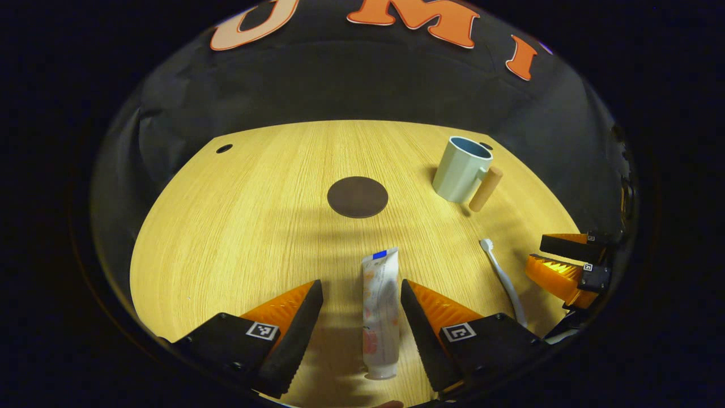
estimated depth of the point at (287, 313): 88 millimetres
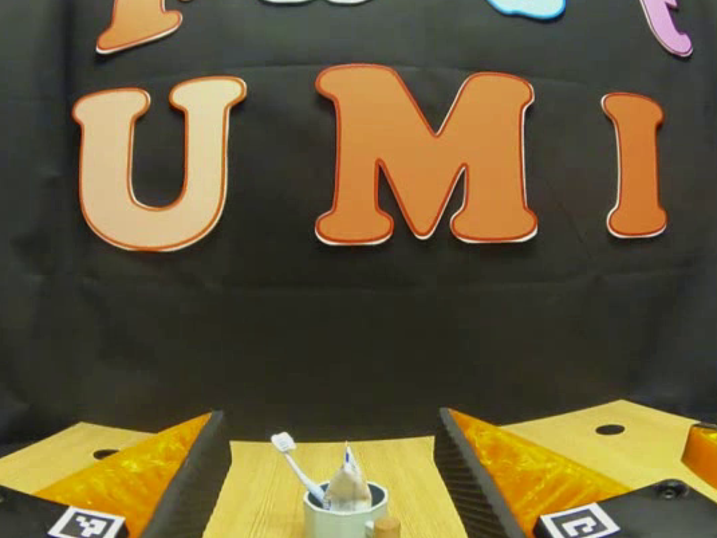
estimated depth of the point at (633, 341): 732 millimetres
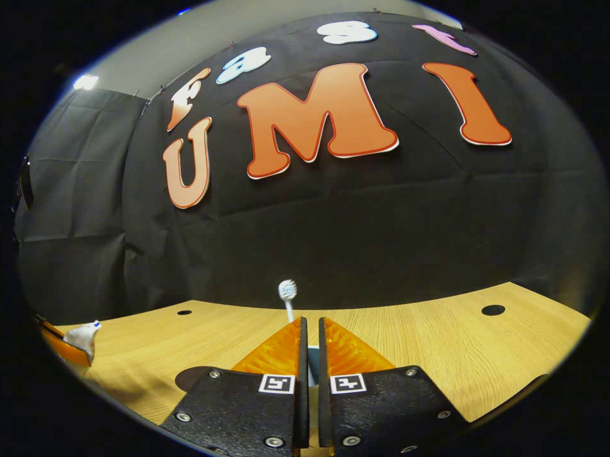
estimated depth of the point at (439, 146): 330 millimetres
